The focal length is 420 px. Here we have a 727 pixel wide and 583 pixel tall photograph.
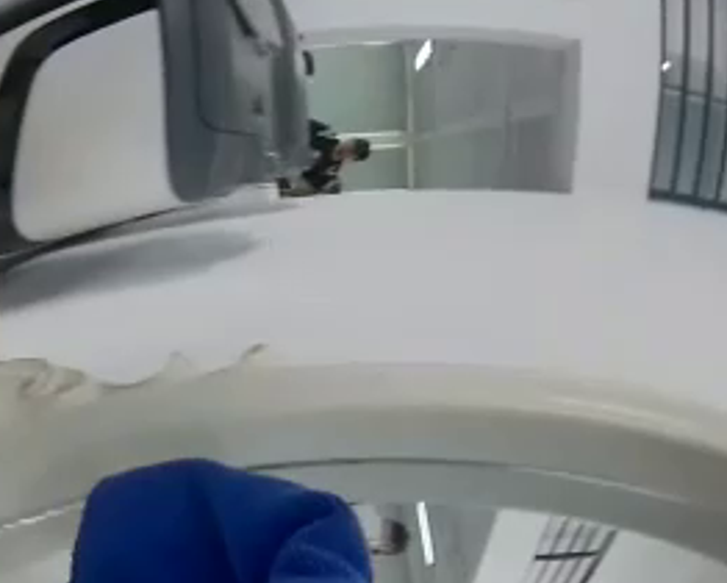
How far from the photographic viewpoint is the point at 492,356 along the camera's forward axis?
282 mm

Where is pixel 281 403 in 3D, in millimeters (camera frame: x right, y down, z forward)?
(-40, 54, 198)

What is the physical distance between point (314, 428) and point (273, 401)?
0.083 ft

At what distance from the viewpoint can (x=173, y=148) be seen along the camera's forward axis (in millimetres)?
575

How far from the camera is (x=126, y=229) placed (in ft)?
4.40

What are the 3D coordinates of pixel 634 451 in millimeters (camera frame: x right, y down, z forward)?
(135, 69, 178)

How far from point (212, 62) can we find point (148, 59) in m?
0.09

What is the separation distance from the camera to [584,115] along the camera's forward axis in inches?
84.21

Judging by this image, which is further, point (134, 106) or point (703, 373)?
point (134, 106)

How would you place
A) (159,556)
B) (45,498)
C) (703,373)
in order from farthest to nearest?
(703,373), (45,498), (159,556)

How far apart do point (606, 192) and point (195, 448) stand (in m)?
2.59

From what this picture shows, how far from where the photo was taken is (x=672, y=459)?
17.0cm

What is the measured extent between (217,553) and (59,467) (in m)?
0.14

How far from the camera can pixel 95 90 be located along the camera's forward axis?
50.6cm

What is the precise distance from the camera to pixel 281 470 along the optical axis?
0.649ft

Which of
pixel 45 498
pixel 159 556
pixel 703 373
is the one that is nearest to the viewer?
pixel 159 556

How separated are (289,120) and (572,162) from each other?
1.59 m

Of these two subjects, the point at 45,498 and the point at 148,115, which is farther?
the point at 148,115

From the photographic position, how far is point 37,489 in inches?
6.23

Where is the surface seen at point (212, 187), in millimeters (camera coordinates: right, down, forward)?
(-236, -174, 666)

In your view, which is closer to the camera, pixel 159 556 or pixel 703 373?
pixel 159 556

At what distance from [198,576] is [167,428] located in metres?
0.11

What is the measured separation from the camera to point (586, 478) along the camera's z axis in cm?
18.8
